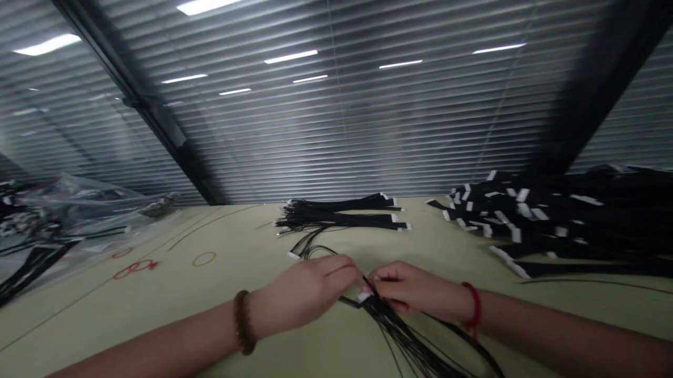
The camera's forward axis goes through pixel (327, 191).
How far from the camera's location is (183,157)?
0.54 metres

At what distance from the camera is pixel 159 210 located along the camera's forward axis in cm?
55.8

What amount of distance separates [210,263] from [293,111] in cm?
50.8

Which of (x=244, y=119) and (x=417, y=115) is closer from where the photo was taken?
(x=417, y=115)

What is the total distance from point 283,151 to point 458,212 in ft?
1.69

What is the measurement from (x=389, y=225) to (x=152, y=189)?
0.88 metres

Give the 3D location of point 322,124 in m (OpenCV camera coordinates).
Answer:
(-0.014, -0.240, 0.453)

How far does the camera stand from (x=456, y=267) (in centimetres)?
26.7

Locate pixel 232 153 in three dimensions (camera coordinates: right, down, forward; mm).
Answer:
(-312, -161, 548)

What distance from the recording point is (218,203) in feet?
2.21

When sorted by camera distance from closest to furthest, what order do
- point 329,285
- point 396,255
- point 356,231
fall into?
1. point 329,285
2. point 396,255
3. point 356,231

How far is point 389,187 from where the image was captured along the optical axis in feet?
1.82

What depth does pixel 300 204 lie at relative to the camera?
1.754 ft

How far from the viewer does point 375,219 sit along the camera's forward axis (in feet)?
1.36

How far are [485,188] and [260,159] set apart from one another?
0.65 m

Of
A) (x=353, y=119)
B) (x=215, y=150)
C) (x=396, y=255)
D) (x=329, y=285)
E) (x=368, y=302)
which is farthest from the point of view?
(x=215, y=150)

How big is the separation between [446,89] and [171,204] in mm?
947

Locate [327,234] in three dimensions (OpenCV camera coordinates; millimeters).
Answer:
(0, 135, 382)

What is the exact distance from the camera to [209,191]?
630mm

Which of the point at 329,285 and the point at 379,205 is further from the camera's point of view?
the point at 379,205

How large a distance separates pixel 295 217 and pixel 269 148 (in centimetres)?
29.3

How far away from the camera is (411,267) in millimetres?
220

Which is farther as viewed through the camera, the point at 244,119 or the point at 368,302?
the point at 244,119
